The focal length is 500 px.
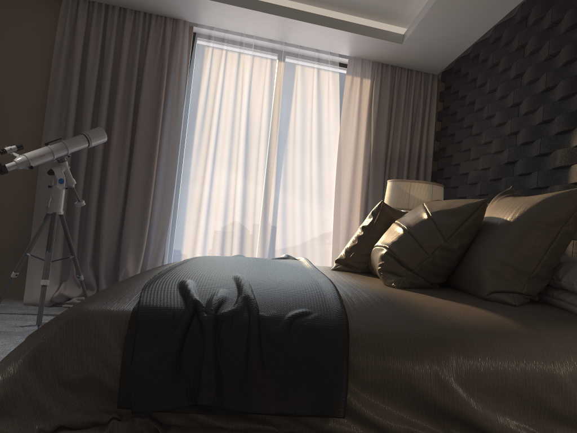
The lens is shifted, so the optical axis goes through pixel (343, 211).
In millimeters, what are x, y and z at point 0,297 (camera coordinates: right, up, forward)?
(-2380, -596, 3446)

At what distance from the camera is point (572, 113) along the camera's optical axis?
106 inches

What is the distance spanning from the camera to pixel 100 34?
13.5 feet

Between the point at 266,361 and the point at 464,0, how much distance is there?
120 inches

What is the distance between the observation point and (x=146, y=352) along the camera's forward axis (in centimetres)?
122

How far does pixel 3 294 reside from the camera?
345 centimetres

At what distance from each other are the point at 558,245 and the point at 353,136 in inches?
125

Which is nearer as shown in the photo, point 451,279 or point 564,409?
point 564,409

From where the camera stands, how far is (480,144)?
3912 millimetres

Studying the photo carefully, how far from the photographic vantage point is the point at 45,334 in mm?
1219

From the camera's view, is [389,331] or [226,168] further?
[226,168]

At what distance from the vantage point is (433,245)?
79.7 inches

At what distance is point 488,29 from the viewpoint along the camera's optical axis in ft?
12.7

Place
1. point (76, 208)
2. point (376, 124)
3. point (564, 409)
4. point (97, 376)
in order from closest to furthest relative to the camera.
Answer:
1. point (97, 376)
2. point (564, 409)
3. point (76, 208)
4. point (376, 124)

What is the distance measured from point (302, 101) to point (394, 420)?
12.4 feet

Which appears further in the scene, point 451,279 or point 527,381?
point 451,279

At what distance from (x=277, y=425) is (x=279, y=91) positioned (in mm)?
3718

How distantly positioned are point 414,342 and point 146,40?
3.89 meters

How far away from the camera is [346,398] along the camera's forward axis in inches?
49.7

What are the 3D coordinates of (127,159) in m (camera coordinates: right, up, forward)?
(-1.79, 0.43, 4.12)

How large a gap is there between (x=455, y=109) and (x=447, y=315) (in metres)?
3.27

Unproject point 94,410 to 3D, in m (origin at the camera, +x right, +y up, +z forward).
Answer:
(-0.61, -0.49, 1.21)

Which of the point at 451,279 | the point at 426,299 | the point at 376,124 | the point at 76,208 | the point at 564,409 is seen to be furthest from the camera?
the point at 376,124
